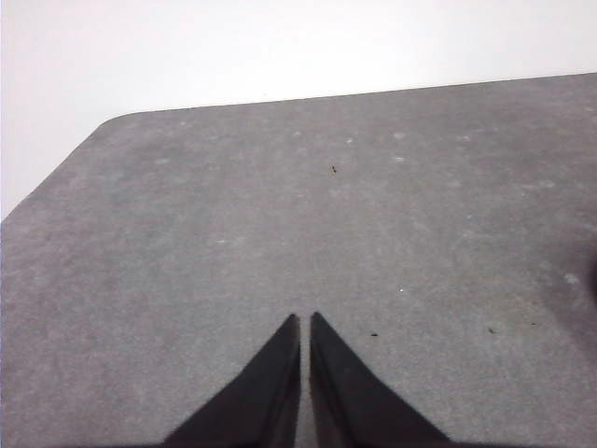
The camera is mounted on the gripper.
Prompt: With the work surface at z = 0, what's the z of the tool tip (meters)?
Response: Around 0.120 m.

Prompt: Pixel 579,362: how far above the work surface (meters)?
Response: Around 0.000 m.

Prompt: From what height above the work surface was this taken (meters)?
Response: Around 0.212 m.

